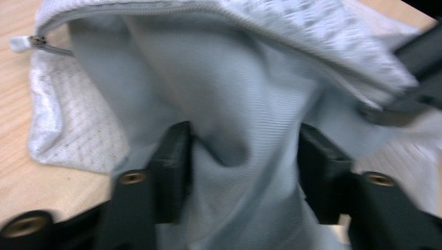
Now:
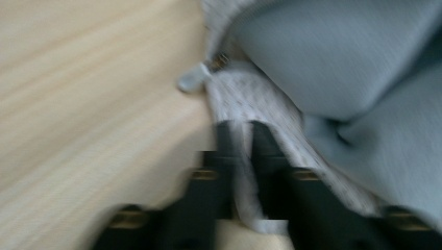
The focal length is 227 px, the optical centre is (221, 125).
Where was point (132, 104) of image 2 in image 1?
[5, 99]
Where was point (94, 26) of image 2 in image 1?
out of view
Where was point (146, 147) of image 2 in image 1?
[11, 130]
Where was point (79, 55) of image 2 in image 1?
out of view
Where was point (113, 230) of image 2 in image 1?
on the gripper
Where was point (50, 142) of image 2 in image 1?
out of view
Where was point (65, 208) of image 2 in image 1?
out of view
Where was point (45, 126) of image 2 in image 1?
out of view
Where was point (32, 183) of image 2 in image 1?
out of view
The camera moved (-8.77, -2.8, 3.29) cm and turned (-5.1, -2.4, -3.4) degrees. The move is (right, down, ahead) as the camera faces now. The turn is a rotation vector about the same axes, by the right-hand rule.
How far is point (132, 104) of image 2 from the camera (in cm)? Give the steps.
Same point in image 1: (5, 99)
Lens distortion: small
Corrected for the turn = (5, 99) rotated by (5.1, 2.4, 3.4) degrees = (22, 67)
Disparity in x = 22 - 132 = -110 px
Pixels from centre = 22 - 221 = -199 px
Depth = (focal length * move right - pixels from centre * move ahead) / disparity = (227 * (-8.77) - (-199) * 3.29) / (-110) = (-1990.79 - (-654.71)) / (-110) = -1336.08 / (-110) = 12.1 cm
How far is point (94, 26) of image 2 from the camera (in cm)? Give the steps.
Same point in image 1: out of view, so can't triangulate
Depth by eye: about 13.3 cm
